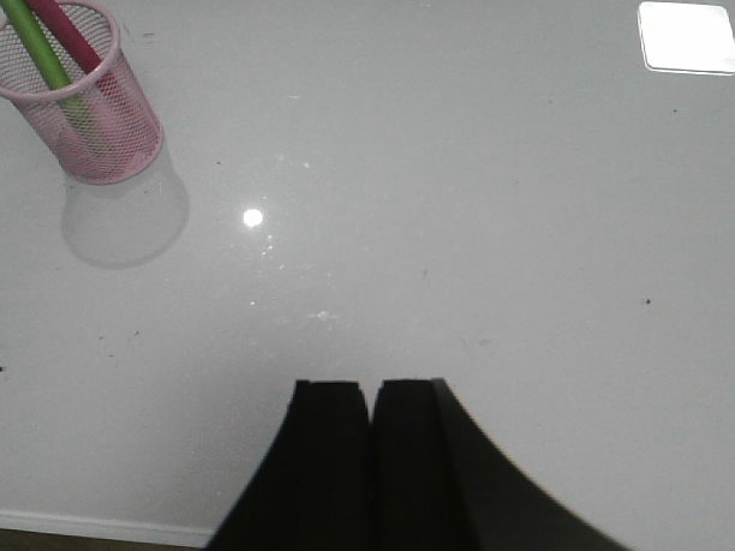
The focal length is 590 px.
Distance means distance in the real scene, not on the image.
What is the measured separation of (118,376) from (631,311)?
1.117 feet

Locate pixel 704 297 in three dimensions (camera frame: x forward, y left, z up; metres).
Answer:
(0.403, -0.226, -0.014)

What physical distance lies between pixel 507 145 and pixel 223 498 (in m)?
0.321

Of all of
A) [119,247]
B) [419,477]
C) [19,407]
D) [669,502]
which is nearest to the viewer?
[419,477]

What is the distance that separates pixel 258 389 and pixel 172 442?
0.060 metres

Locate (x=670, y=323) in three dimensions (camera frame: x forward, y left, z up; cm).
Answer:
(39.5, -20.0, -3.2)

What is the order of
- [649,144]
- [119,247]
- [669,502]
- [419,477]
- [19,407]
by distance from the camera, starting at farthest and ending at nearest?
[649,144]
[119,247]
[19,407]
[669,502]
[419,477]

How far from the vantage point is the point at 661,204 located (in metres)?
0.434

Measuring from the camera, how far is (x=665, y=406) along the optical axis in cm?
37.2

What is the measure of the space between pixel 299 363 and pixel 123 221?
0.174 m

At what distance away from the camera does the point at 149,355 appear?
392 millimetres

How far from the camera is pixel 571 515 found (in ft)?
0.246

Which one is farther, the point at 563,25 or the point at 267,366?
the point at 563,25

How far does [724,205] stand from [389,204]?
242 mm

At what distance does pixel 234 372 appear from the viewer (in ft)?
1.264

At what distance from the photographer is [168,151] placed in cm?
46.2

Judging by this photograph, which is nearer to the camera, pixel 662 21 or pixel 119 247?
pixel 119 247

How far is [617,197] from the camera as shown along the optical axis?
0.438 meters

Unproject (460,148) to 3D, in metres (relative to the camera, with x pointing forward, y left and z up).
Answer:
(0.459, -0.072, 0.099)

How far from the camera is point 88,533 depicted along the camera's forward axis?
1.137 ft

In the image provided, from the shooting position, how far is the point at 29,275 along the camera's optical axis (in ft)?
1.372

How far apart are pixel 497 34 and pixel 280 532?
512 millimetres

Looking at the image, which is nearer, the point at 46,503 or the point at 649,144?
the point at 46,503
